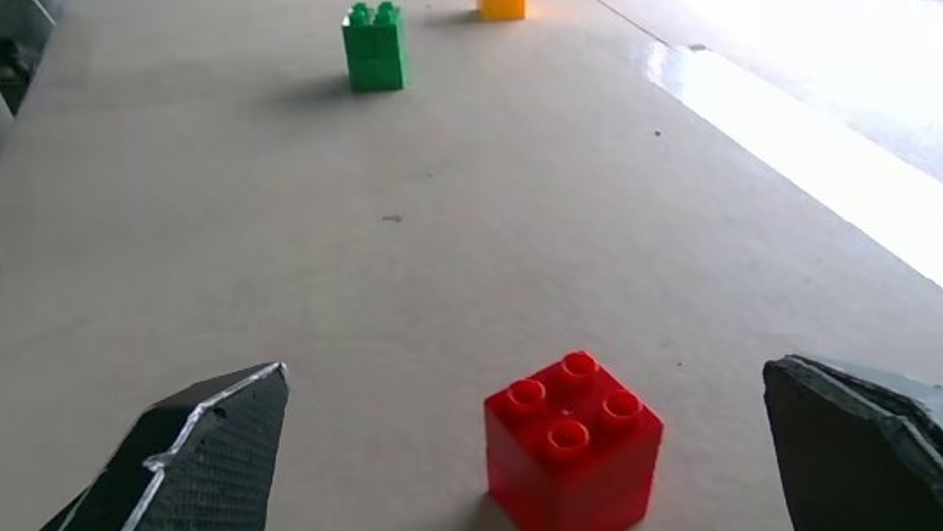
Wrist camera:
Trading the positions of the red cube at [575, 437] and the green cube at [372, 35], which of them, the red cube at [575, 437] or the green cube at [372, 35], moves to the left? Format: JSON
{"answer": "the red cube"}
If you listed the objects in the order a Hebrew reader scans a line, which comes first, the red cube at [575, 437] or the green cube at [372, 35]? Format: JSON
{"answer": "the red cube"}
